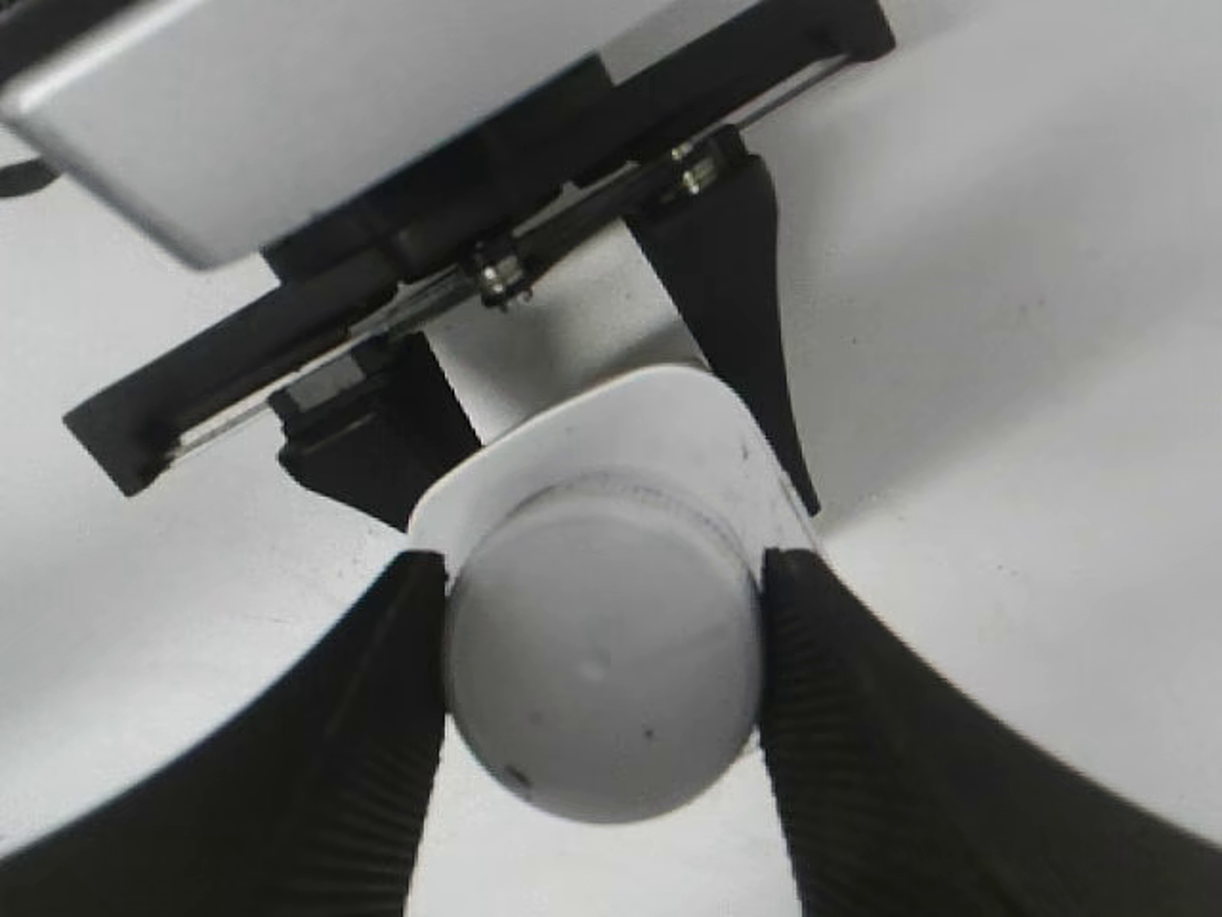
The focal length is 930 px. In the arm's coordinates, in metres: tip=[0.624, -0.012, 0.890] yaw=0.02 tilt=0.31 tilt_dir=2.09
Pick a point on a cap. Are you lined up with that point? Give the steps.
Cap: pixel (600, 677)
Spot straight below the gripper: (606, 620)
Error right in the picture ≈ 0.001 m
Error up in the picture ≈ 0.001 m
Picture right, in the arm's axes = (cos(yaw), sin(yaw)) = (cos(0.02), sin(0.02)) = (1.000, 0.020)
Picture up, in the arm's axes = (-sin(yaw), cos(yaw)) = (-0.020, 1.000)
Move = error right × picture right + error up × picture up = 0.001 × (1.000, 0.020) + 0.001 × (-0.020, 1.000) = (0.001, 0.001) m
Target = tip + move = (0.624, -0.012) + (0.001, 0.001) = (0.625, -0.011) m
Length of the move = √(0.001² + 0.001²) = 0.001 m
Lined up (within 0.02 m)? 0.001 < 0.02, so yes
